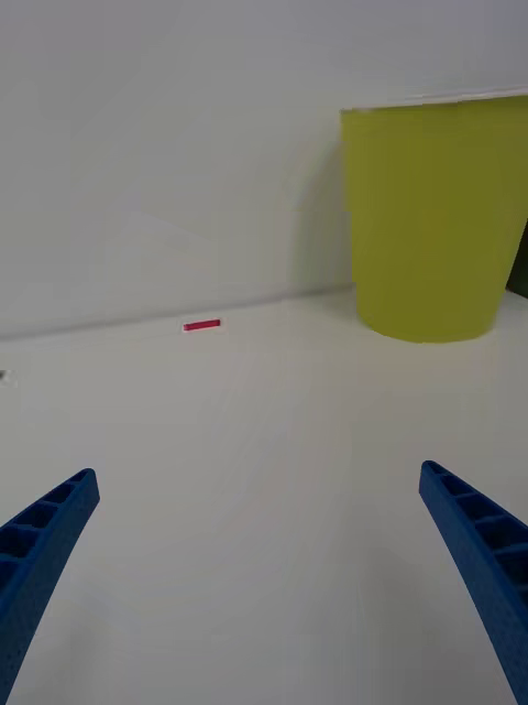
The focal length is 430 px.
What distance separates the light green bin seen at (435, 221) from the camera? Answer in centimetres. No need to be exact. Just the number.
39

What distance separates point (182, 72) from the camera? Answer in centimetres. No need to be exact. Just the number.
44

What distance separates point (268, 680) from the camera? Answer in centimetres. No need to be exact. Just the number.
20

What distance separates point (416, 77) from the camera? Answer in centimetres. No need to be exact. Just the number.
49

What distance separates point (193, 257) from the camera? Answer in centimetres. No need to be exact. Just the number.
54

What distance separates point (26, 366) from the camera? Answer in centimetres. No need to be exact. Just the number.
51

Point (450, 121) is how far from the camera? Answer in centimetres. No need to be exact. Just the number.
34

Range to point (415, 553)? Answer in centimetres. No need to be exact. Just the number.
25

